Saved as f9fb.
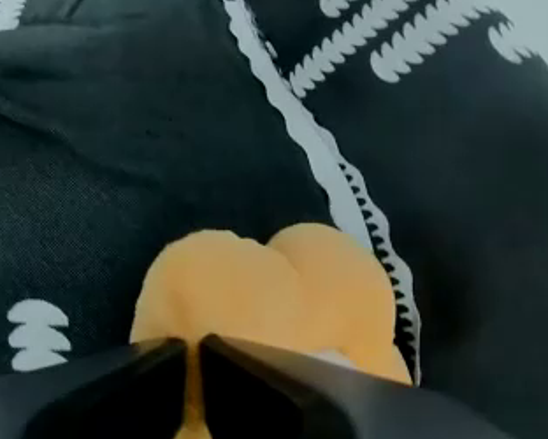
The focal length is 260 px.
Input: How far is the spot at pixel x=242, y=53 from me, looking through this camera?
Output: Approximately 40.8 centimetres
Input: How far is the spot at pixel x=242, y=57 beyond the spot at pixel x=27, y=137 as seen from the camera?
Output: Approximately 23.1 centimetres
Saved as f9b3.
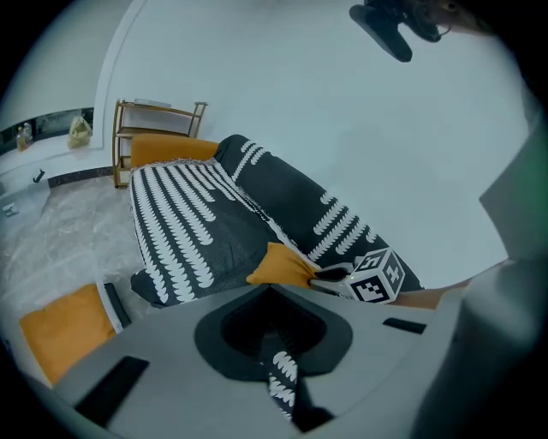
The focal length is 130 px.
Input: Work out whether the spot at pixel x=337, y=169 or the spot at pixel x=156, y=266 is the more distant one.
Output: The spot at pixel x=337, y=169
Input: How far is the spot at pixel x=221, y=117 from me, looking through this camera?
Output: Approximately 91.5 centimetres
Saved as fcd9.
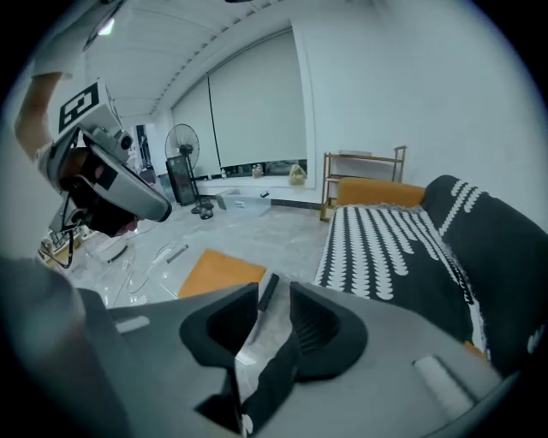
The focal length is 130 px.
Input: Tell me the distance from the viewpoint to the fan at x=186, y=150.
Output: Approximately 162.9 centimetres
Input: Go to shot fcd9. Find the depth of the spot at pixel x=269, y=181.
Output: Approximately 182.7 centimetres
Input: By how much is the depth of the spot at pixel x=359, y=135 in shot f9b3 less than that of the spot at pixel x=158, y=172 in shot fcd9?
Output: 308.7 centimetres
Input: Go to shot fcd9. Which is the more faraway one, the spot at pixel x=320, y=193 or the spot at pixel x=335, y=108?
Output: The spot at pixel x=320, y=193
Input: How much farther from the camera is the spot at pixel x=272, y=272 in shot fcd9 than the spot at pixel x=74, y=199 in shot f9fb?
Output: 31.4 centimetres
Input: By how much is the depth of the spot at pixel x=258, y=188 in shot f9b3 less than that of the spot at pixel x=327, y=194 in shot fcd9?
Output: 67.6 centimetres
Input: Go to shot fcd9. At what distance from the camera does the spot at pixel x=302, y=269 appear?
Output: Approximately 82.6 centimetres
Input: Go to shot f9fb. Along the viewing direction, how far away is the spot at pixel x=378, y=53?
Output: Approximately 31.3 centimetres
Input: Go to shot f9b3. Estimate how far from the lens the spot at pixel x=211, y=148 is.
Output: Approximately 77.4 centimetres
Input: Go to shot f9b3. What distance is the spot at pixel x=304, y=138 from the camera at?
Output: Approximately 60.6 centimetres
